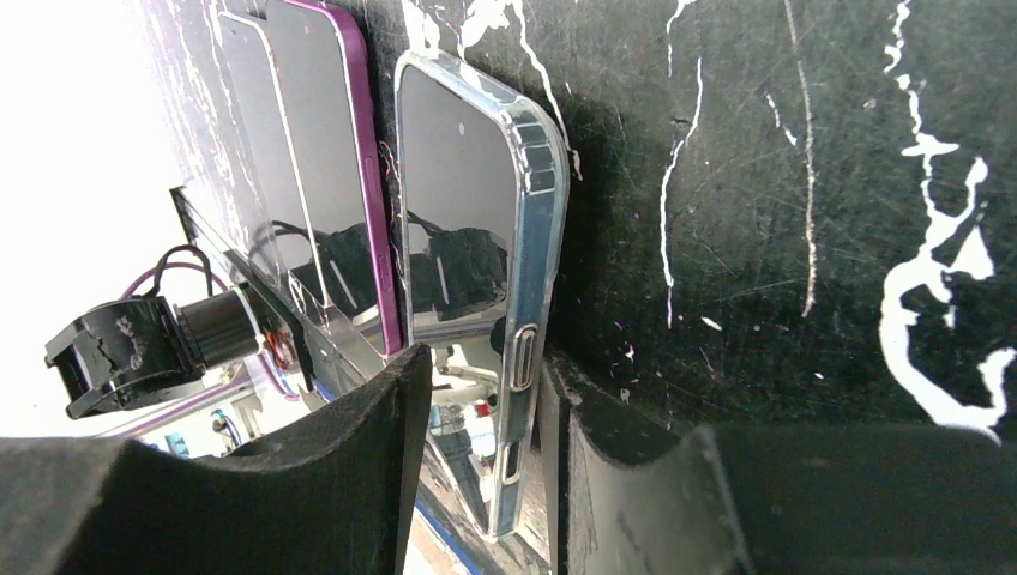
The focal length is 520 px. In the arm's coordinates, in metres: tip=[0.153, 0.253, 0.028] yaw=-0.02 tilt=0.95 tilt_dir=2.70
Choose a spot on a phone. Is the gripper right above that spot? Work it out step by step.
Phone: at (481, 149)
Going straight down, the gripper lands at: (491, 349)
Error right in the picture ≈ -0.003 m
Error up in the picture ≈ 0.057 m
Picture right, in the arm's axes = (cos(yaw), sin(yaw)) = (cos(-0.02), sin(-0.02)) = (1.000, -0.020)
Picture up, in the arm's axes = (-sin(yaw), cos(yaw)) = (0.020, 1.000)
Move = error right · picture right + error up · picture up = -0.003 · (1.000, -0.020) + 0.057 · (0.020, 1.000) = (-0.002, 0.057) m
Target = tip + move = (0.153, 0.253) + (-0.002, 0.057) = (0.151, 0.310) m
Length of the move = √((-0.002)² + 0.057²) = 0.057 m
Lined up (within 0.02 m)? 0.057 ≥ 0.02, so no
